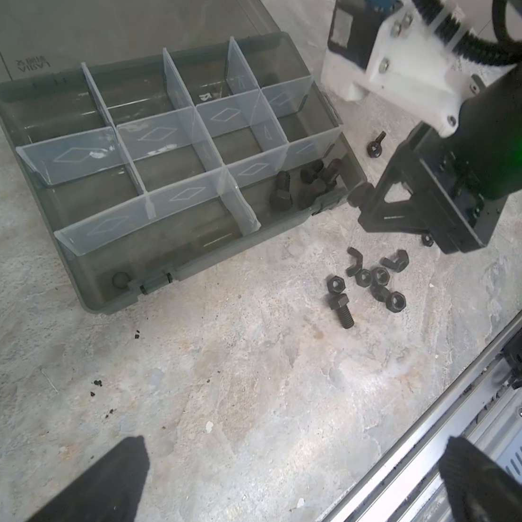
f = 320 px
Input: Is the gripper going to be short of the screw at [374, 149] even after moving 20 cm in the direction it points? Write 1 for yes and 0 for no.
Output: 1
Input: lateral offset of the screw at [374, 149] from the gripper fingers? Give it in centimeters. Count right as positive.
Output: +10.5
